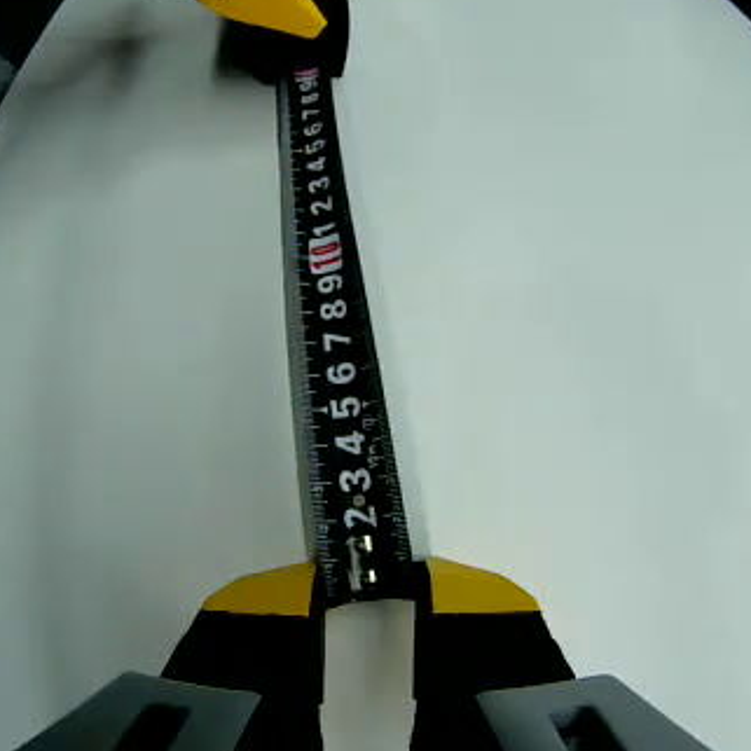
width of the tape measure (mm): 21
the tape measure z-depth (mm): 116
